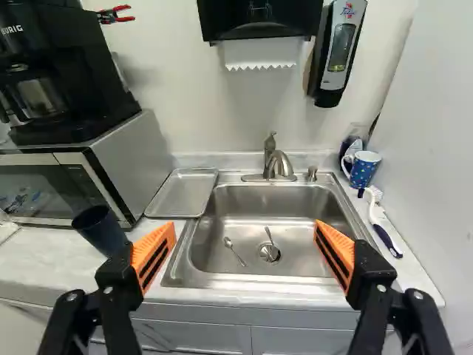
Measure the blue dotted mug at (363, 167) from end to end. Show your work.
Physical size ≈ 13.3 cm
Endpoints: (358, 152), (368, 183)
Size in pixels = √((368 − 358)² + (183 − 152)²) = 33 px
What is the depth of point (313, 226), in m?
0.831
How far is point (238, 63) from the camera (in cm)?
49.3
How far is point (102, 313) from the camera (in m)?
0.090
